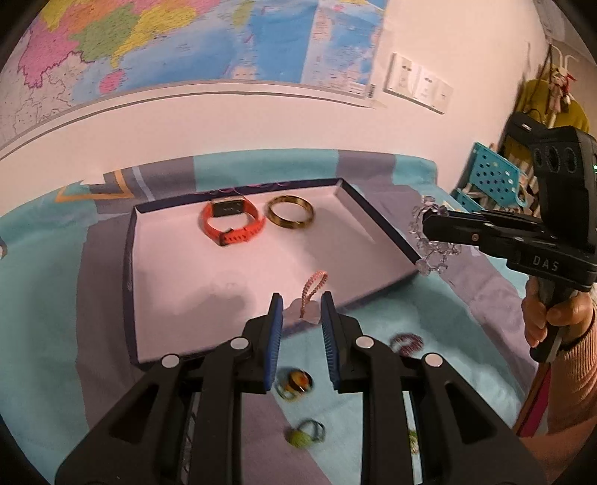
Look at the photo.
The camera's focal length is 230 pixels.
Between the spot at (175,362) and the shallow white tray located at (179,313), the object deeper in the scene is the shallow white tray located at (179,313).
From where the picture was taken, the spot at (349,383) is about 67mm away.
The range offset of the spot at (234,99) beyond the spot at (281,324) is 168mm.
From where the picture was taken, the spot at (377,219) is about 298mm away.
